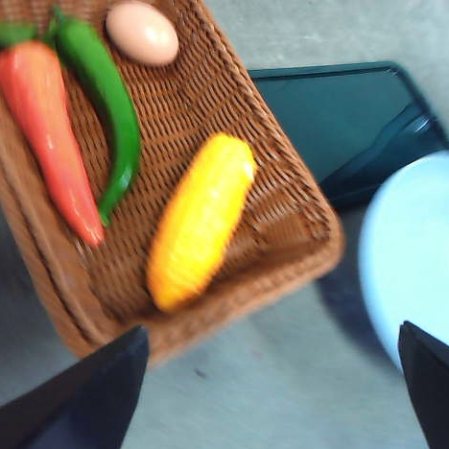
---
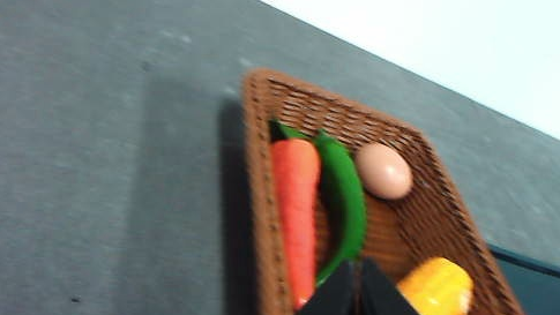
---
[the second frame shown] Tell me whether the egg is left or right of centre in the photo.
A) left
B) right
B) right
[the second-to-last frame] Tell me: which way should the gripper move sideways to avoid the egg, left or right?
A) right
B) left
A) right
